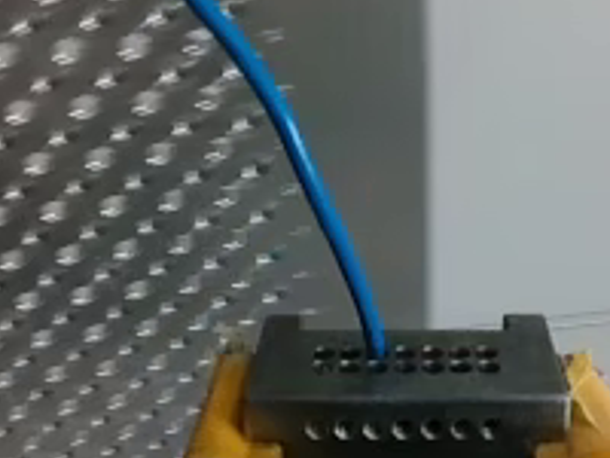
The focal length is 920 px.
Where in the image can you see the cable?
(272, 108)

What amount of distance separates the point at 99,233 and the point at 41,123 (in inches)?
1.89

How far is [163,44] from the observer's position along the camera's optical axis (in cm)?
29.8

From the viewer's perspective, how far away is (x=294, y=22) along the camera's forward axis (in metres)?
0.296

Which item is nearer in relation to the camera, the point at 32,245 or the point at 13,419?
the point at 32,245

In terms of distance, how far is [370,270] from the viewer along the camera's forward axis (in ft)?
1.184

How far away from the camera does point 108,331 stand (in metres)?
0.371

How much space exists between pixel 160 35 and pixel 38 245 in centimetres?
9.6

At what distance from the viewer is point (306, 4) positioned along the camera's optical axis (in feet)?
0.958

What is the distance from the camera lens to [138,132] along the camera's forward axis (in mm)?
317

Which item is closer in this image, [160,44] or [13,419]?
[160,44]

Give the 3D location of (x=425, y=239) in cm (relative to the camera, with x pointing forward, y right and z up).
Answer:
(35.4, 4.7, -0.4)

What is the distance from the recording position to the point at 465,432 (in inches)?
4.53

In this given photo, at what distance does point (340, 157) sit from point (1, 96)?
0.368 feet

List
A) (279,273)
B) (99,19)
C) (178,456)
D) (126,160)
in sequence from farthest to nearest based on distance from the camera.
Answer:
(178,456) > (279,273) > (126,160) > (99,19)

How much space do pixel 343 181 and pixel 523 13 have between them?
14.6cm

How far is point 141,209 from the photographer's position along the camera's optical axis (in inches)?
13.20

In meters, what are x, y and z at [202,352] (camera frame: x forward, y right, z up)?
(0.381, -0.042, -0.051)
